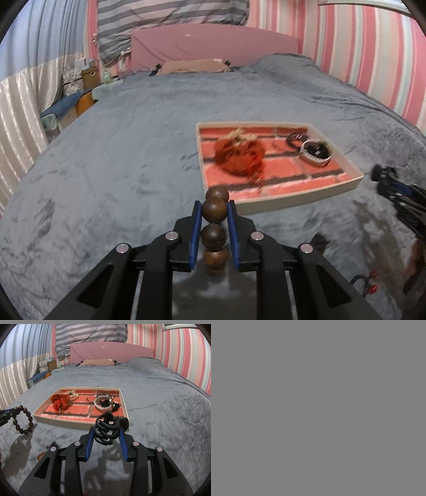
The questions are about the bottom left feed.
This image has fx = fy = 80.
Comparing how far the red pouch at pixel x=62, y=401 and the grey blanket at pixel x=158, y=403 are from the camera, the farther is the grey blanket.
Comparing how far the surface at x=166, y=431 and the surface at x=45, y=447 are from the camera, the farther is the surface at x=166, y=431.
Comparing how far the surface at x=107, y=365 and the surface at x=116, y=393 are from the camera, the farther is the surface at x=107, y=365.
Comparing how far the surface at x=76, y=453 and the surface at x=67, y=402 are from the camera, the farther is the surface at x=67, y=402.
